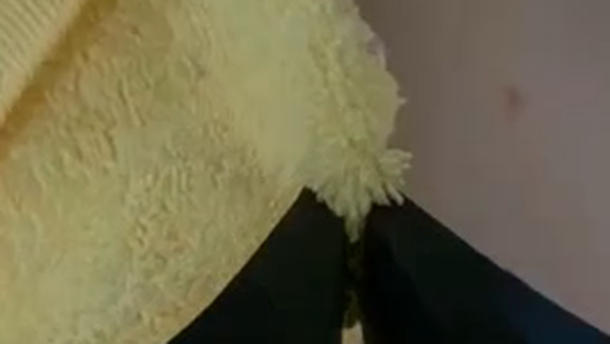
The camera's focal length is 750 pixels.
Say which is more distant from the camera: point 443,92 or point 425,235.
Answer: point 443,92
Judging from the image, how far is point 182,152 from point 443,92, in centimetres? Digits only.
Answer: 4.8
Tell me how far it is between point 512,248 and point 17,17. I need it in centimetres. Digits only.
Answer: 9.9
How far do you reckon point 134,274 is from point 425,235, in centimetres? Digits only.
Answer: 6.2
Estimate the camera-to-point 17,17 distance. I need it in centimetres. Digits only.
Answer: 13.7
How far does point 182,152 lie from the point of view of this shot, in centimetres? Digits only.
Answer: 13.1
